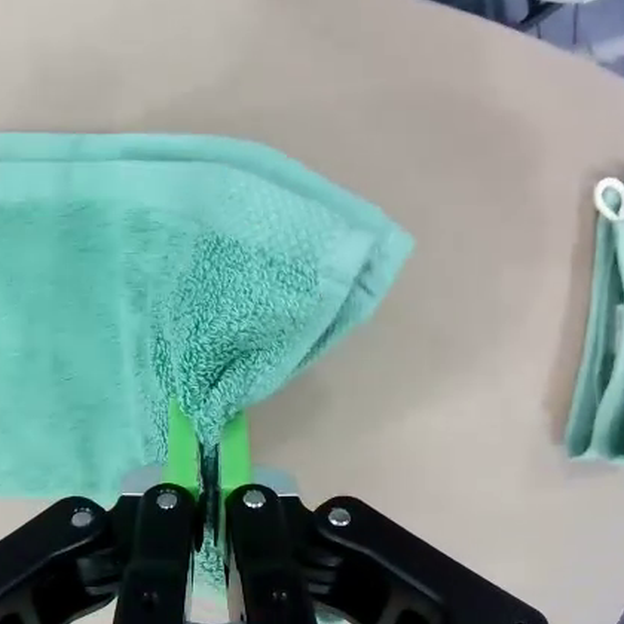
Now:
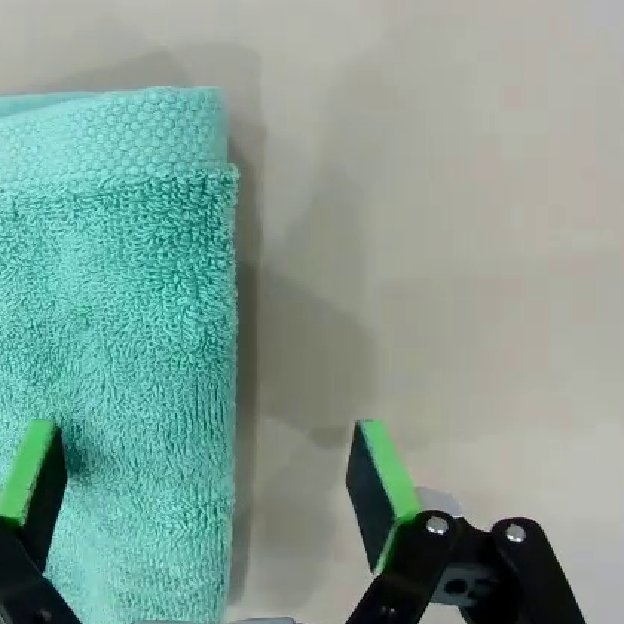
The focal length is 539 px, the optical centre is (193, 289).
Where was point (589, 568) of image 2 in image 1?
[327, 460]
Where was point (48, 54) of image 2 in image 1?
out of view
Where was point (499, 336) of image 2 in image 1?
hidden
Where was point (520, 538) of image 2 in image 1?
on the gripper
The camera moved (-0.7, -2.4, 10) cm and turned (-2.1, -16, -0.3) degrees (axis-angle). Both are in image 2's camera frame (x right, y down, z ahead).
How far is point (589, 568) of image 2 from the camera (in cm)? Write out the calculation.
Same point in image 1: (327, 460)
Lens distortion: too large to triangulate
Depth ≈ 14.4 cm
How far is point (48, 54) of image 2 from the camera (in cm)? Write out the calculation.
Same point in image 1: out of view, so can't triangulate
Depth ≈ 15.1 cm
